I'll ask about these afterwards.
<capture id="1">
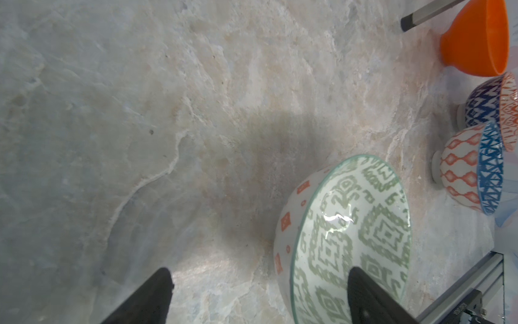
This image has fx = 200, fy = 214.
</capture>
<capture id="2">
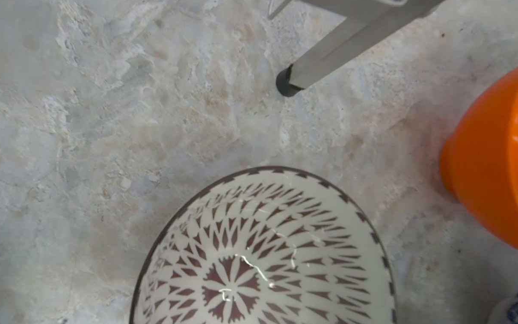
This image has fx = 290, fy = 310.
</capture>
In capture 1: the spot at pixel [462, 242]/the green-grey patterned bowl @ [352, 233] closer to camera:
the green-grey patterned bowl @ [352, 233]
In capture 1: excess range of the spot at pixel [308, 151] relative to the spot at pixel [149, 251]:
6.0 cm
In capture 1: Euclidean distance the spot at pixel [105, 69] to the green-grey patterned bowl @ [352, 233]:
19.9 cm
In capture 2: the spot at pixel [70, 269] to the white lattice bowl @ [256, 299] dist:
10.6 cm
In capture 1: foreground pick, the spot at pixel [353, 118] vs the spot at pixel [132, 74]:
the spot at pixel [132, 74]
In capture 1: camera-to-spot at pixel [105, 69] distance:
10.6 cm
